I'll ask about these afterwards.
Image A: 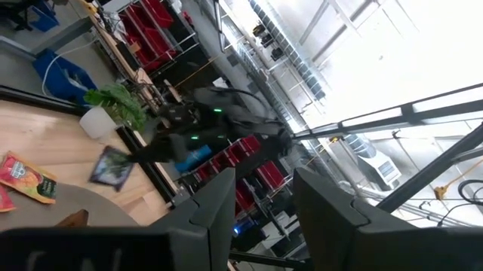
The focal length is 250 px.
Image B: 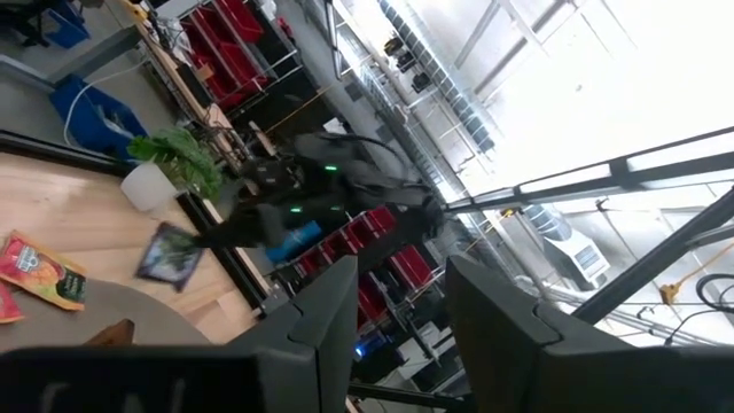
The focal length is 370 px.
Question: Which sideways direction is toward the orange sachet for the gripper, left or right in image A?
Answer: left

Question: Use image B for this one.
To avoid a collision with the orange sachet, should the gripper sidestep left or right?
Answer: right

